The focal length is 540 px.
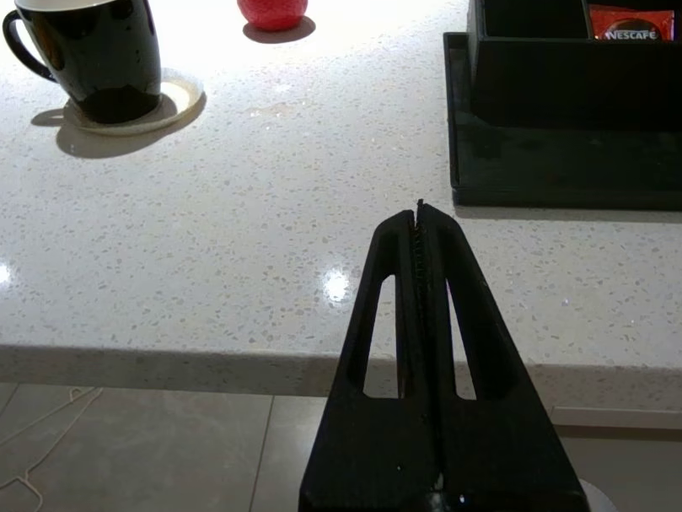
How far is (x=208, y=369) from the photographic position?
0.276 metres

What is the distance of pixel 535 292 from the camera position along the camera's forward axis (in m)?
0.278

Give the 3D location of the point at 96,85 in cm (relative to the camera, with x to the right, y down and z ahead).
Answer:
(-18.5, -13.0, 41.6)

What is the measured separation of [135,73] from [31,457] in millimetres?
1001

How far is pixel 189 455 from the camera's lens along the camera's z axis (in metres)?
1.082

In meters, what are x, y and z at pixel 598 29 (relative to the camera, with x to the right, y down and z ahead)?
(0.197, -0.172, 0.392)

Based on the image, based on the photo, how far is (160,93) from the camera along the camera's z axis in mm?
469

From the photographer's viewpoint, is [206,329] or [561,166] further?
[561,166]

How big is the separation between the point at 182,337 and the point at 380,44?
0.361 metres

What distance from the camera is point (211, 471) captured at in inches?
41.53

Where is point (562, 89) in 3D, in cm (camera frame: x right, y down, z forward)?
(16.1, -12.0, 37.5)

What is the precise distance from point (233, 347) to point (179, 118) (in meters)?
0.243

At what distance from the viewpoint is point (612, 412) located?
0.874 feet

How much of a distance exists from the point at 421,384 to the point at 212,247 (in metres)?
0.257

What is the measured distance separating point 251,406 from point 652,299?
98.8 centimetres

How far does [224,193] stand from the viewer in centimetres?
36.3

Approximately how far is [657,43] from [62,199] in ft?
1.374

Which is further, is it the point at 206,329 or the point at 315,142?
the point at 315,142

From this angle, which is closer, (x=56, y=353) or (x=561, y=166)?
(x=56, y=353)

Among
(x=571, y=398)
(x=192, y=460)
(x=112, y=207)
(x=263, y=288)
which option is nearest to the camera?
(x=571, y=398)

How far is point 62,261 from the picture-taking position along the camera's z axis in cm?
32.9

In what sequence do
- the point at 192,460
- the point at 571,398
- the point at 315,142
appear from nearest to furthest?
the point at 571,398
the point at 315,142
the point at 192,460

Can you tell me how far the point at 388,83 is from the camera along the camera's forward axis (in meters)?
0.456
